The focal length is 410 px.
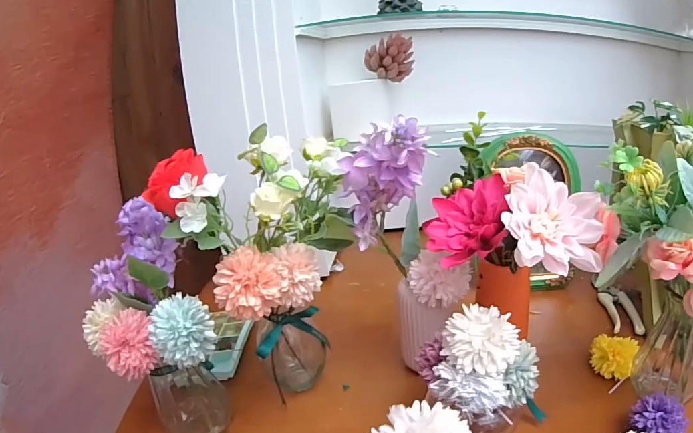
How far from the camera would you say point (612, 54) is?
2.036 ft

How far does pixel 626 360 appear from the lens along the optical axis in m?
0.356

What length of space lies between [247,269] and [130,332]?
0.405 feet

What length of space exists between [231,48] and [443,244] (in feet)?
1.435

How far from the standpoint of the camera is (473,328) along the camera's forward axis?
1.013ft

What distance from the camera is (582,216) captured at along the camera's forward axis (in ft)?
1.019

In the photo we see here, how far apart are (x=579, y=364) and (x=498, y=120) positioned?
0.440 meters

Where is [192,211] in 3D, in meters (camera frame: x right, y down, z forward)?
(-0.129, -0.008, 0.327)

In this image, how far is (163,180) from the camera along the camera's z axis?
0.335 meters

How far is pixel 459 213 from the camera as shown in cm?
38.0

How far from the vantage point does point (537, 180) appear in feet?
1.047

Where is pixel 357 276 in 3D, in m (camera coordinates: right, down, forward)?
(0.018, 0.102, 0.692)

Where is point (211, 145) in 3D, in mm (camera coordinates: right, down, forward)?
(-215, -117, 625)

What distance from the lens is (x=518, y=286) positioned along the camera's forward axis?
0.403 meters

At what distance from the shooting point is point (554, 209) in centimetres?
32.2
